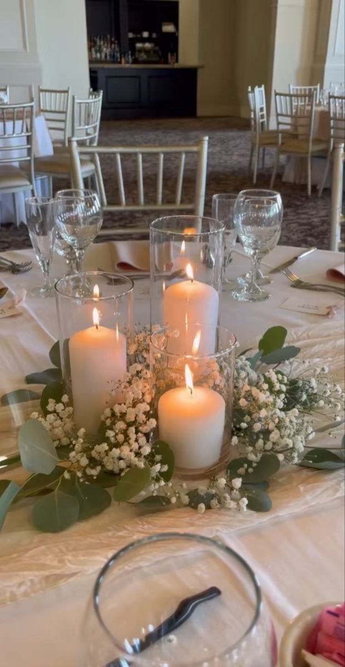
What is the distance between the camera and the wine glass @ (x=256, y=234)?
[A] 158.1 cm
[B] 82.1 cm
A
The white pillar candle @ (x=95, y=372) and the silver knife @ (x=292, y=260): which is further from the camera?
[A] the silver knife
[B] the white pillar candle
A
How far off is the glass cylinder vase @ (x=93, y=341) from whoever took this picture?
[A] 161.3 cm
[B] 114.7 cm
B
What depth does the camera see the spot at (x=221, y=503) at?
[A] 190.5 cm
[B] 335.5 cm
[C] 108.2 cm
C
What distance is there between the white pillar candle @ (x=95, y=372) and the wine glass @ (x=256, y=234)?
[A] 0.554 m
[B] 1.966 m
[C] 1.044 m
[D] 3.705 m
A
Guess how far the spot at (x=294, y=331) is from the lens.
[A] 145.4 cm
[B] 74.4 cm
A
